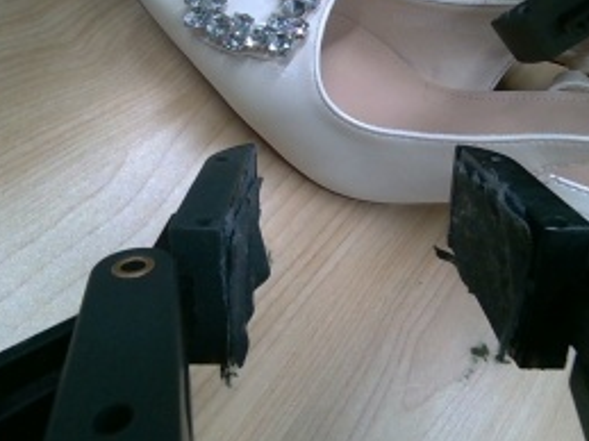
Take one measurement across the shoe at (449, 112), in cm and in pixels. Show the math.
Physical size ≈ 8.1 cm
Edge pixels: (422, 200), (485, 1)
Size in pixels = √((485 − 422)² + (200 − 1)²) = 209 px
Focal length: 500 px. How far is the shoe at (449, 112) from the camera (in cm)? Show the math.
Depth = focal length × physical size / size in pixels = 500 × 8.1 / 209 = 19.4 cm
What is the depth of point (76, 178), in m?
0.163
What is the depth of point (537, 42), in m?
0.163
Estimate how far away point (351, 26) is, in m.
0.205
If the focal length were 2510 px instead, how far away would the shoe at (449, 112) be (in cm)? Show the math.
Depth = focal length × physical size / size in pixels = 2510 × 8.1 / 209 = 97.3 cm
